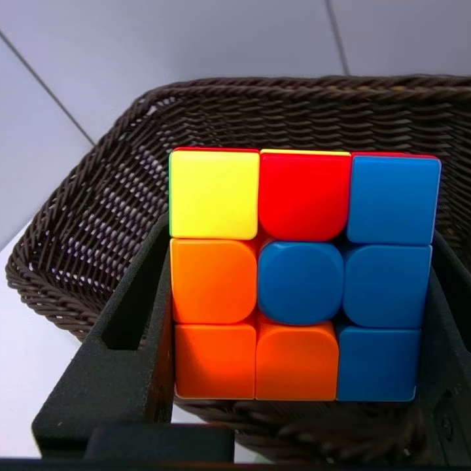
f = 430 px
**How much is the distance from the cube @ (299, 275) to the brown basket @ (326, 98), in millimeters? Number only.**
191

